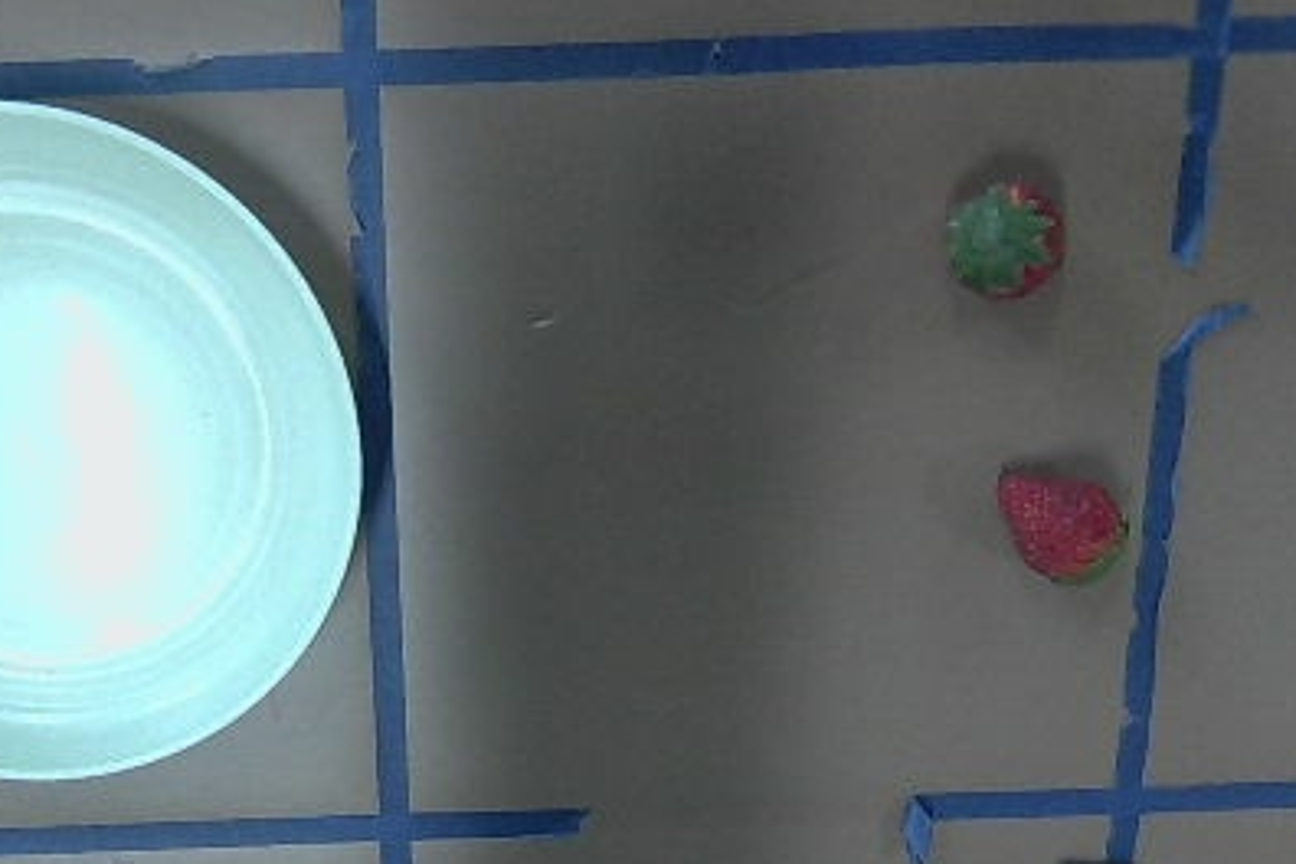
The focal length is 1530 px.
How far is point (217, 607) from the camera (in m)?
0.467
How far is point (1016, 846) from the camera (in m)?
0.506
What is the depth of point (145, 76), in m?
0.431
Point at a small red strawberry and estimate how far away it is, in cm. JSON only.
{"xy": [1071, 531], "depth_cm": 44.8}
